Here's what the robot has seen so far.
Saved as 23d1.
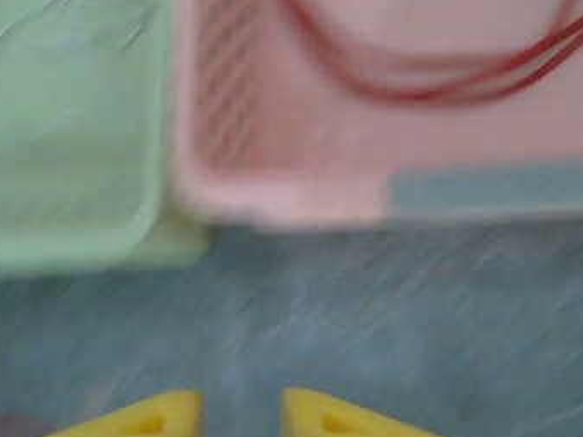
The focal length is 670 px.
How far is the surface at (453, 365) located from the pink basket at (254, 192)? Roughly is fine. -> around 11 cm
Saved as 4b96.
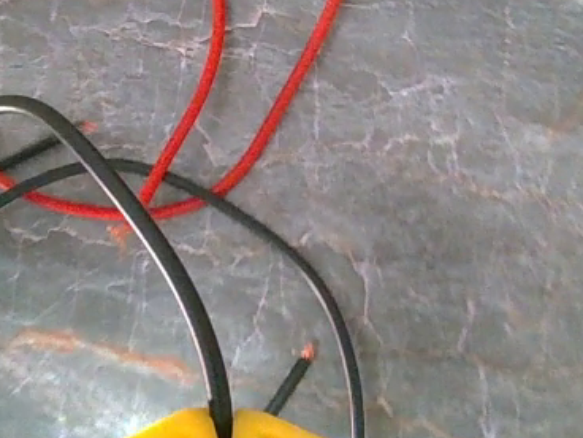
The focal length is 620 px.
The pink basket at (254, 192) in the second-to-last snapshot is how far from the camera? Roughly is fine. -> around 20 cm
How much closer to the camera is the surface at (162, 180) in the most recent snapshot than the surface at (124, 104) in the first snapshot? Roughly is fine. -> 15 cm
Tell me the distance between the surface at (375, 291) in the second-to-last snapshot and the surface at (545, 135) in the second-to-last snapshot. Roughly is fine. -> around 9 cm
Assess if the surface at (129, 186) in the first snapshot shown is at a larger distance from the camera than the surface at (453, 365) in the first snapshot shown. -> yes
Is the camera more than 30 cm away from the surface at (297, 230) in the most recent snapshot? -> no
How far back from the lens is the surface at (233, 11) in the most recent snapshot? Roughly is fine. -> around 16 cm
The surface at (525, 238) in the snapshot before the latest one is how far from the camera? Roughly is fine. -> around 26 cm
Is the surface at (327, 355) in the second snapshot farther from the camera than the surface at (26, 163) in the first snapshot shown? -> no
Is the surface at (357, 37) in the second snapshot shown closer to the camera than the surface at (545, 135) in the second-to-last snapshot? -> yes
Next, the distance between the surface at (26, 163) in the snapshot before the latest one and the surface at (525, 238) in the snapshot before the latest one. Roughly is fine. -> around 22 cm
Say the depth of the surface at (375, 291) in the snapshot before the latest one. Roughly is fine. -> around 27 cm
